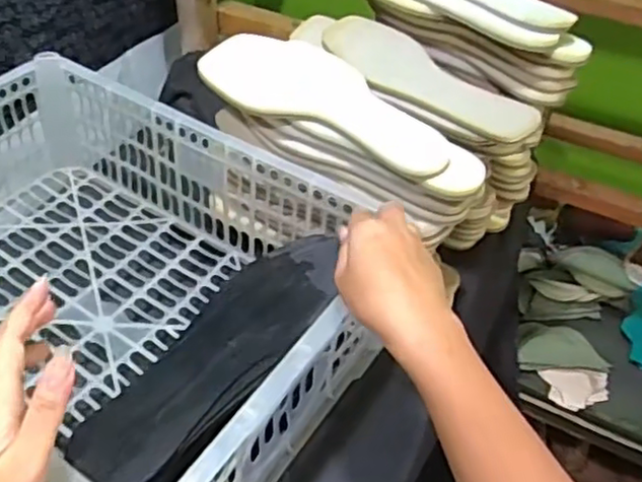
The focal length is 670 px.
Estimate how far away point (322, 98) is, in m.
0.578
